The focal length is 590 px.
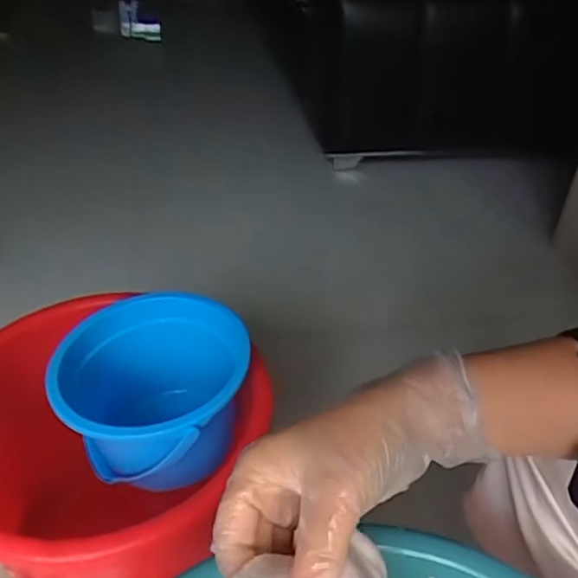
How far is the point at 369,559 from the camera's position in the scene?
27.7 centimetres

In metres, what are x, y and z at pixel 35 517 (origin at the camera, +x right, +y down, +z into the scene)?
(-0.307, 0.277, 0.710)

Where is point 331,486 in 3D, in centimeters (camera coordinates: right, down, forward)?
(1.9, 8.6, 25.6)

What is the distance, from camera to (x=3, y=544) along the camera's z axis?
469 millimetres

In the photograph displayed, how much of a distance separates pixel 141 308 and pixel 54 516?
0.28m

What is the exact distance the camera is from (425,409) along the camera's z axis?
0.28 metres

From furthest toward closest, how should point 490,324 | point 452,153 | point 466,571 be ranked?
1. point 452,153
2. point 490,324
3. point 466,571

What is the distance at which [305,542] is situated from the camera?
0.25 m

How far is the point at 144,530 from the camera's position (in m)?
0.49

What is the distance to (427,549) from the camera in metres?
0.39

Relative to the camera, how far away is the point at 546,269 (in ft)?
4.73

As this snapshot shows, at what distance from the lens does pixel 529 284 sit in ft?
4.70

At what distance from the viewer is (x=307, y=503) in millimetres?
261

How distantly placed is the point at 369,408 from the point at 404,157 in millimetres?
1818

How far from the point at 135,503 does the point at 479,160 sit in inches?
72.11

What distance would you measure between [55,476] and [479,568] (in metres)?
0.53

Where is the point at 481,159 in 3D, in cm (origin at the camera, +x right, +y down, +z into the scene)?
(71.3, -47.9, 217.7)

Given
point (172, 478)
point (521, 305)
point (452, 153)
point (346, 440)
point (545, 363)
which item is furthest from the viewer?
point (452, 153)

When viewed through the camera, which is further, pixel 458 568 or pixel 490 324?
pixel 490 324

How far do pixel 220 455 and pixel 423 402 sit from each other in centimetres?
41.1

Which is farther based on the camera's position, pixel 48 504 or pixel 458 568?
pixel 48 504

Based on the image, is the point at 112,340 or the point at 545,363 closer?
the point at 545,363

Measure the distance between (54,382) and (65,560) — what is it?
0.587 ft
